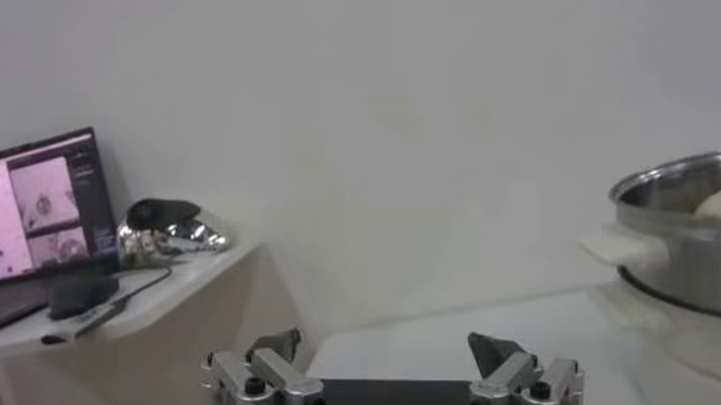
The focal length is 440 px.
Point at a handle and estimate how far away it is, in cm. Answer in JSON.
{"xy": [622, 247], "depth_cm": 34.7}
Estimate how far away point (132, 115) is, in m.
0.802
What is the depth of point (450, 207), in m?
0.734
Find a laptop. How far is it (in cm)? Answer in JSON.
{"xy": [29, 213], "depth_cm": 85.3}
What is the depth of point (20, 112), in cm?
84.1
